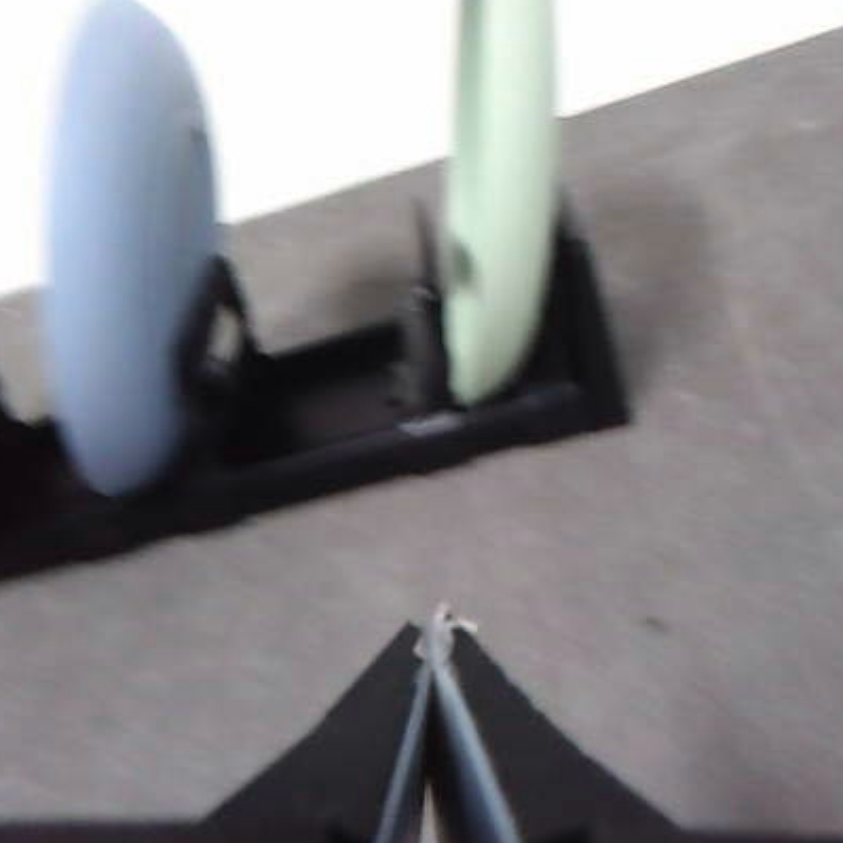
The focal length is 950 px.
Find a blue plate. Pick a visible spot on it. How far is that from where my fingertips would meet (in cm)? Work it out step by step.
Where the fingertips would meet: at (442, 643), depth: about 13.4 cm
Blue plate: at (134, 178), depth: about 32.2 cm
Ahead = object depth - fingertip depth = 32.2 - 13.4 = 18.8 cm
Right of the fingertips: about -10.4 cm
Down from the fingertips: about -12.1 cm
Total distance = sqrt(ahead^2 + right^2 + down^2) = sqrt(18.8^2 + (-10.4)^2 + (-12.1)^2) = 24.7 cm
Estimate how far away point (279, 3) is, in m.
0.656
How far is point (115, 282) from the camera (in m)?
0.324
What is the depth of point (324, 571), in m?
0.361
